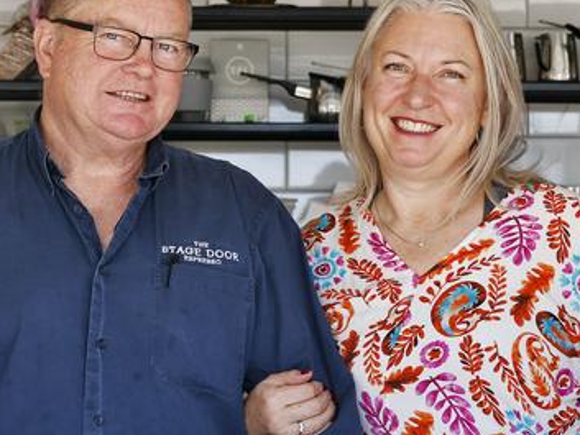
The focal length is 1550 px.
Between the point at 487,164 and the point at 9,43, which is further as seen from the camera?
the point at 9,43

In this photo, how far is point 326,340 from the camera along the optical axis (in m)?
2.33

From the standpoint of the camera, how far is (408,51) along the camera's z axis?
250cm

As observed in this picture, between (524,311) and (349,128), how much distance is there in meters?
0.48

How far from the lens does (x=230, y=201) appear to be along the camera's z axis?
2415mm

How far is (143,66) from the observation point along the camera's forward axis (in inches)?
89.4

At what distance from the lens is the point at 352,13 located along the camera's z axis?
13.8 ft

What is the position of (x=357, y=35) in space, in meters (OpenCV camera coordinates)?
(0.19, -0.52, 4.41)

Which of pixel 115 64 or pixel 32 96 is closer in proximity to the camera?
pixel 115 64

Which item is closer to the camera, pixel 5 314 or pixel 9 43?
pixel 5 314

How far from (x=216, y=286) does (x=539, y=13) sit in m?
2.37

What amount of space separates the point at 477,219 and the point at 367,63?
0.32 meters

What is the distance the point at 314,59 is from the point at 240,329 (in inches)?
86.5

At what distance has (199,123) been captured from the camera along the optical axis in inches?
163

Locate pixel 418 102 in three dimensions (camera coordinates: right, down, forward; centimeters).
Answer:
(20, -18, 246)

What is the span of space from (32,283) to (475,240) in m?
0.70

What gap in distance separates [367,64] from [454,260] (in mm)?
381

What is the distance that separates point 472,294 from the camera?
237cm

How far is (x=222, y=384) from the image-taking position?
7.41 feet

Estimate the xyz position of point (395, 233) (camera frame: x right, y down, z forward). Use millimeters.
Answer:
(172, 27, 2529)

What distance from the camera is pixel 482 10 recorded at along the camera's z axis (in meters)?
2.51
